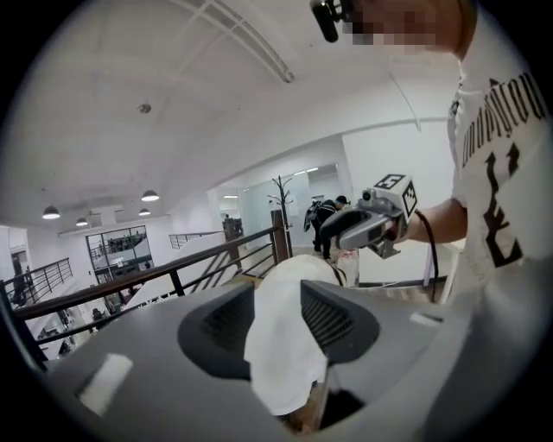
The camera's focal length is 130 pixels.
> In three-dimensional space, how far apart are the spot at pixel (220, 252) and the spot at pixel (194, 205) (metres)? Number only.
3.82
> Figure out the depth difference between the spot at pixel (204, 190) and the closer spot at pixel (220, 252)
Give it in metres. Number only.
1.94
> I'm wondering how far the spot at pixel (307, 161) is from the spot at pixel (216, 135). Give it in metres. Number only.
2.31
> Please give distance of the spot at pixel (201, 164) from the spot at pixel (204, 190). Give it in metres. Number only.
0.71
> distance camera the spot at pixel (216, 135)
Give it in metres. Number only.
2.66
